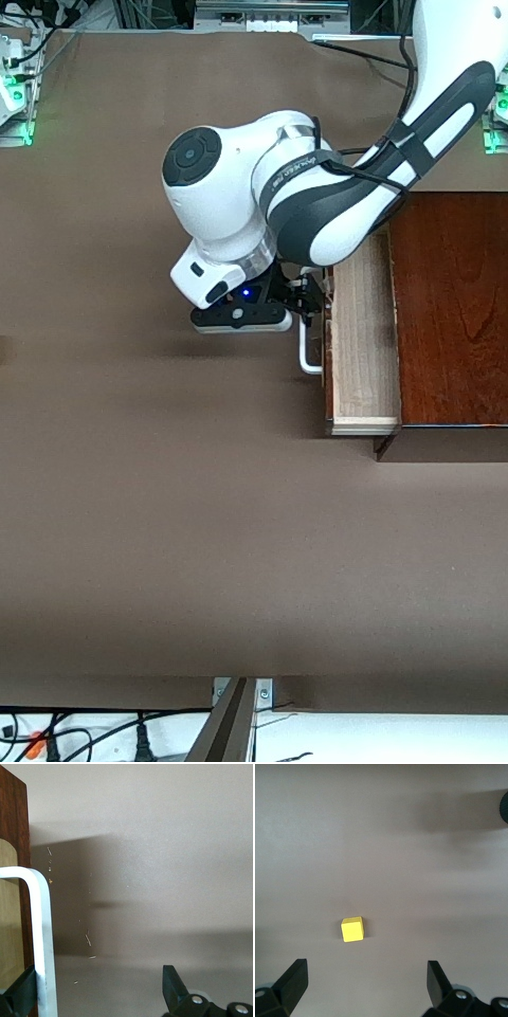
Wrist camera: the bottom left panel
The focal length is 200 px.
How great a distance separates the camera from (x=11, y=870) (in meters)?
0.138

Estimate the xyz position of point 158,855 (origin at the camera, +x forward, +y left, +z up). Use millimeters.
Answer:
(260, -40, 44)

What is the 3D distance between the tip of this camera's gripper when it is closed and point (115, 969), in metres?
0.120

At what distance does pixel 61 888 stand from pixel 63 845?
62 millimetres

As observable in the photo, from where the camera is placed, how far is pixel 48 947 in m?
0.131

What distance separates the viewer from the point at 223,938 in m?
0.245

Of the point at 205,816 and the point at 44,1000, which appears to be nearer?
the point at 44,1000

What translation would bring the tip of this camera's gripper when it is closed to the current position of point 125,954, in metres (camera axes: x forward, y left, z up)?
(0.108, -0.018, -0.021)

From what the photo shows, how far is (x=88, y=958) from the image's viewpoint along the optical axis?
283 millimetres

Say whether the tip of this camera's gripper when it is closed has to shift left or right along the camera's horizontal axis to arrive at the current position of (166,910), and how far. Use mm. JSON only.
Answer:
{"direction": "right", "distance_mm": 68}

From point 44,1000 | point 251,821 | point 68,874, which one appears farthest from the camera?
point 68,874

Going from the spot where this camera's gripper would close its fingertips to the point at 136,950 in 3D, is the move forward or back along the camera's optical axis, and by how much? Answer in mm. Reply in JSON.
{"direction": "forward", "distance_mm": 105}

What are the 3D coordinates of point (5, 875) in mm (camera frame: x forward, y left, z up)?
(140, 86, 11)

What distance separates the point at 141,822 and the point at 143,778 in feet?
0.185

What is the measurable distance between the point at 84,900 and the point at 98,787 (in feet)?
0.511

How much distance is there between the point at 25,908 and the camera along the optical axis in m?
0.167

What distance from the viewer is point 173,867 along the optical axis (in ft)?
0.839

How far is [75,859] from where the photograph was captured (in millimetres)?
284

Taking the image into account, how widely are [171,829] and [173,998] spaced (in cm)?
19.6

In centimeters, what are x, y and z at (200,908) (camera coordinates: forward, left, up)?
(25.0, -8.8, -2.1)

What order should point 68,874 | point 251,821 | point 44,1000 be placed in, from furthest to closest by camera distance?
1. point 68,874
2. point 251,821
3. point 44,1000

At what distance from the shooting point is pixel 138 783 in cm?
26.4

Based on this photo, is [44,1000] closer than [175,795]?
Yes

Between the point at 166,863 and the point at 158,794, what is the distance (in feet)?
0.289

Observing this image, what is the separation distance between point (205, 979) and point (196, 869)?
0.133m

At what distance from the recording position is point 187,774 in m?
0.251
